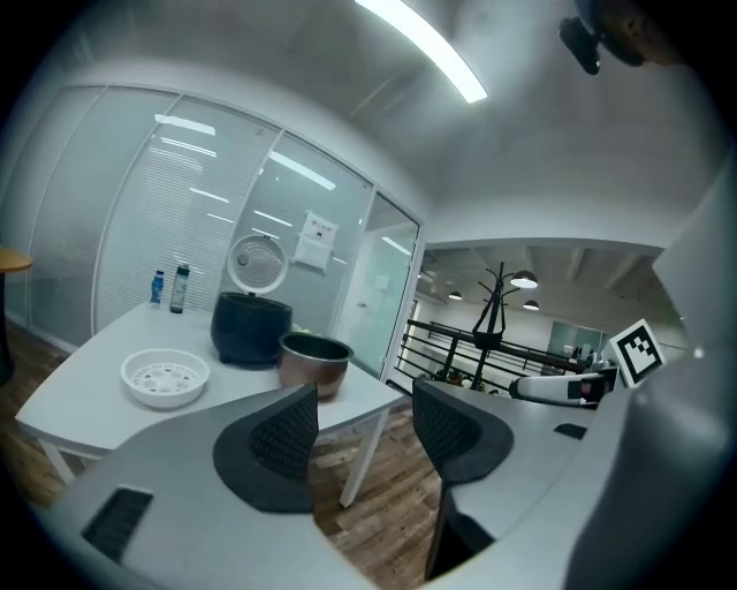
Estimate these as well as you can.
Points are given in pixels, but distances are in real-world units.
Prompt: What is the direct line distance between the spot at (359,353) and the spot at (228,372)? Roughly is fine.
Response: Roughly 237 centimetres in a straight line.

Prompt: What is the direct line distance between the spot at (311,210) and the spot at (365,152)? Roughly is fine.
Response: Roughly 102 centimetres in a straight line.

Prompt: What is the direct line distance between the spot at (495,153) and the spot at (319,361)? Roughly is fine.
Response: Roughly 300 centimetres in a straight line.

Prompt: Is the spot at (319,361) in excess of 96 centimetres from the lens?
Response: no

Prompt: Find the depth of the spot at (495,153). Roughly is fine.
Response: Estimated at 161 centimetres.

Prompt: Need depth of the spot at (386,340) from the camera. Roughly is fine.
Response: I'd say 236 centimetres.

